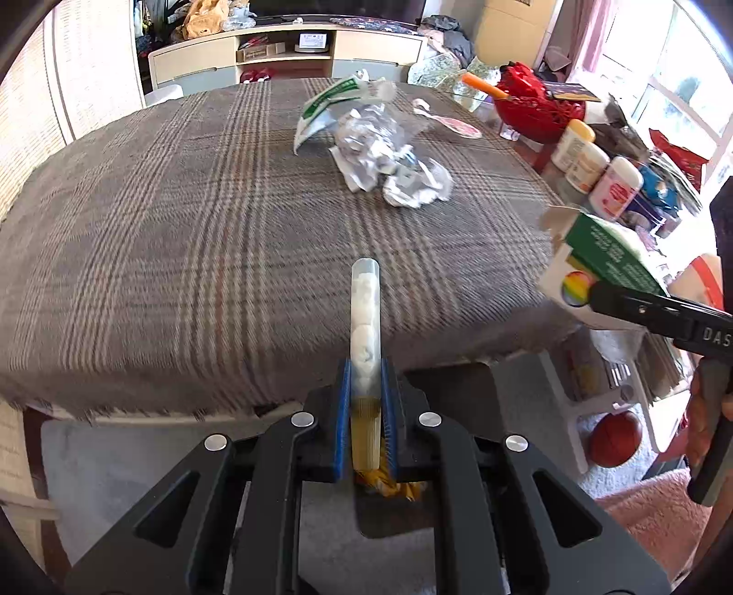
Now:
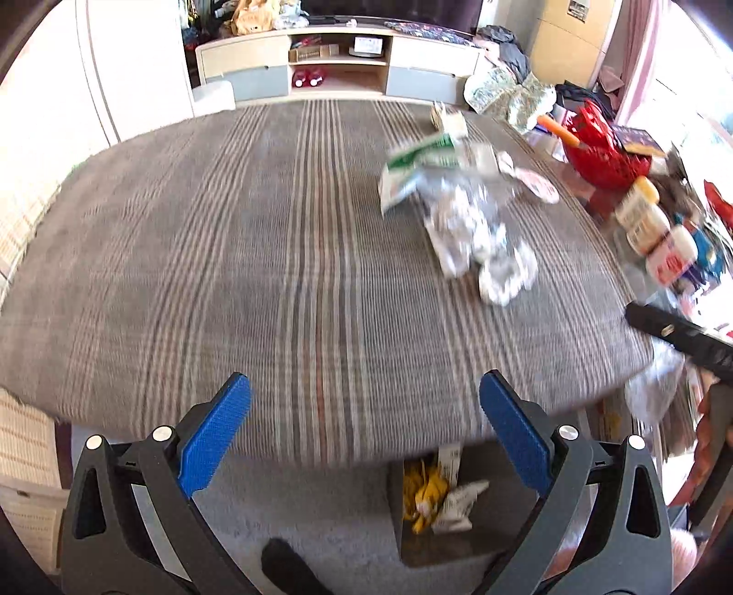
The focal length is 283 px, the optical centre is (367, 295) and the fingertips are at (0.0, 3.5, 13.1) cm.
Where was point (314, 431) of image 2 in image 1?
[211, 329]
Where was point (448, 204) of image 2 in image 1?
[345, 123]
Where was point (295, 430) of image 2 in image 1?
[193, 329]
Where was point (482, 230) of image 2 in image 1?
[381, 144]
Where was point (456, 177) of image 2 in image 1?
[356, 106]
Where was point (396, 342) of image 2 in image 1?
[298, 245]
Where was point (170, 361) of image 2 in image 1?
[97, 292]
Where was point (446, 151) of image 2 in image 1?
[352, 91]
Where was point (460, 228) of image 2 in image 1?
[360, 144]
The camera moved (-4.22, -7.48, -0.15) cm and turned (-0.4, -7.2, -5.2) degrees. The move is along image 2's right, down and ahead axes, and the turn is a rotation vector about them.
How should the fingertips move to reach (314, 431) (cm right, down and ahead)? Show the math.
Match in image 1: (211, 329)
Lens distortion: too large to triangulate
Depth by eye ≈ 16.3 cm
Right of the camera ≈ -3.3 cm
Down from the camera ≈ 8.7 cm
From the fingertips = (right, down, depth) - fingertips = (-3.3, 8.7, 16.3) - (0.0, 3.5, 13.1) = (-3.3, 5.2, 3.2) cm
Is that point where the fingertips would close? no
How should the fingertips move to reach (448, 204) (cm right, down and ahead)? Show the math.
Match in image 1: (345, 123)
Lens distortion: too large to triangulate
Depth by eye ≈ 20.4 cm
Right of the camera ≈ 6.2 cm
Down from the camera ≈ -7.0 cm
From the fingertips = (right, down, depth) - fingertips = (6.2, -7.0, 20.4) - (0.0, 3.5, 13.1) = (6.2, -10.5, 7.3) cm
Is that point where the fingertips would close? no
